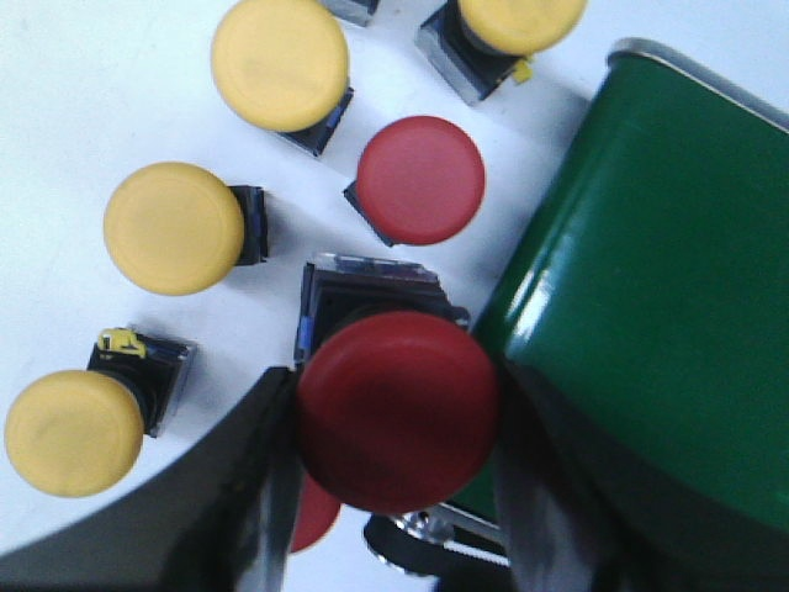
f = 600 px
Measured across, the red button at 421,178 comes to 4 centimeters.
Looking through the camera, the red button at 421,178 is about 18 centimeters away.
